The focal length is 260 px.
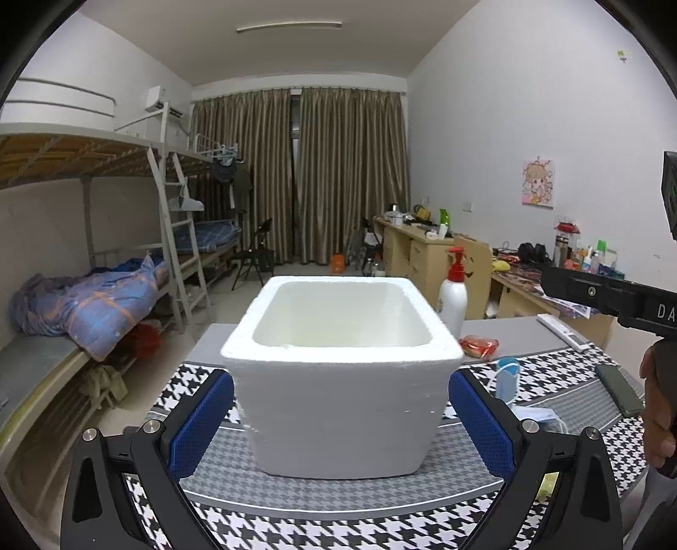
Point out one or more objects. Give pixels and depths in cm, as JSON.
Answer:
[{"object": "black-and-white checked cloth", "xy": [546, 372], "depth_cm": 34.2}, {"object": "grey table", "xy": [521, 330], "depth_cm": 49.3}, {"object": "white foam box", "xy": [343, 381], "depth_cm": 16.0}]

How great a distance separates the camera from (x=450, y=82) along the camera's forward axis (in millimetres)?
1802

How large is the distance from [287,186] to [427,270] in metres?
2.45

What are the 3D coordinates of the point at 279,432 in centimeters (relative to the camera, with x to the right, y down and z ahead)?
(-4.7, 10.7, 17.9)

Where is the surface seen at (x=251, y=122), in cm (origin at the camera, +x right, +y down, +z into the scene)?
(-125.9, -241.6, 291.5)

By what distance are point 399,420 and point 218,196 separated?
3.83m

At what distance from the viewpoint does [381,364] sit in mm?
156

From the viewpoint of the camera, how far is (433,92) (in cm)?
218.2

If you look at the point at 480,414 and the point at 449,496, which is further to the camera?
the point at 449,496

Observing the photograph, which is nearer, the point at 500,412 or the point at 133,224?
the point at 500,412

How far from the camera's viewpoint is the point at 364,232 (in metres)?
3.14

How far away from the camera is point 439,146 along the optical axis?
235.7 centimetres

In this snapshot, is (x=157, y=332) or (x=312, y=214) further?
(x=312, y=214)

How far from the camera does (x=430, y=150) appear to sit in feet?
8.53

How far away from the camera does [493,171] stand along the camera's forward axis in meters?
1.56

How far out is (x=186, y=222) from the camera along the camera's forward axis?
1.61 m

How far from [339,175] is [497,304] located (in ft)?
9.68

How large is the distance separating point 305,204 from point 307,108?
1.43m
